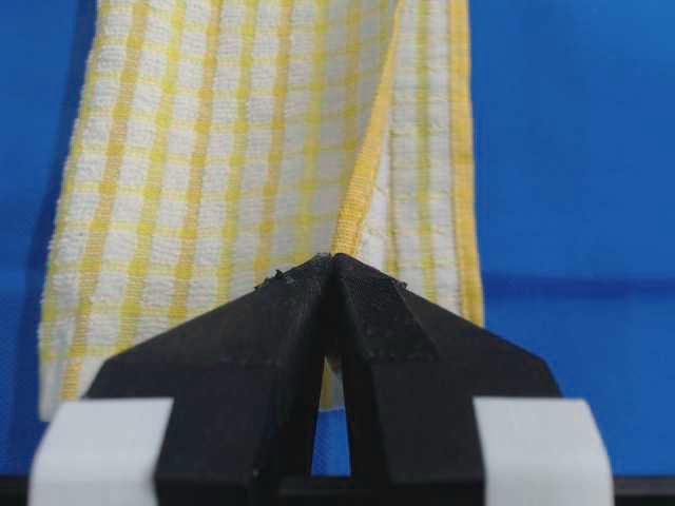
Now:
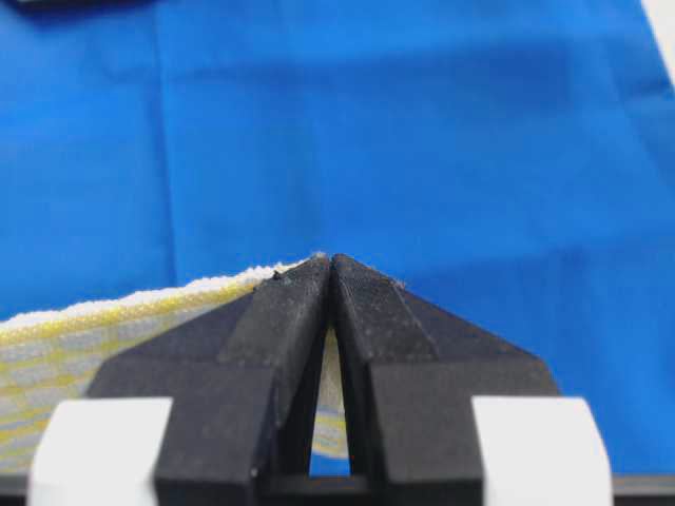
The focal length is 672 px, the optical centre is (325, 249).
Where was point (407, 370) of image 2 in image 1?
on the gripper
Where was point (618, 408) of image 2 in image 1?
out of view
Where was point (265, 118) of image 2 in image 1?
out of view
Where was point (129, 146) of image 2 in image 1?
out of view
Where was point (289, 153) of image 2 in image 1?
out of view
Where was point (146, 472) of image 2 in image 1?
on the gripper
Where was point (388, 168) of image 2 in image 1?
out of view
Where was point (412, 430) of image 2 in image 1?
on the gripper
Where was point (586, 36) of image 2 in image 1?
out of view
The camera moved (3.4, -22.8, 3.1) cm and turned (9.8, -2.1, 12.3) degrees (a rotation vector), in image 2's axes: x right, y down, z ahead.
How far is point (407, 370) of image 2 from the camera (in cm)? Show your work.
In image 1: it moves with the camera, so can't triangulate
Depth: about 9.2 cm
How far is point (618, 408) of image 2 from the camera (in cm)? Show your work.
In image 1: out of view, so can't triangulate
Depth: about 30.7 cm
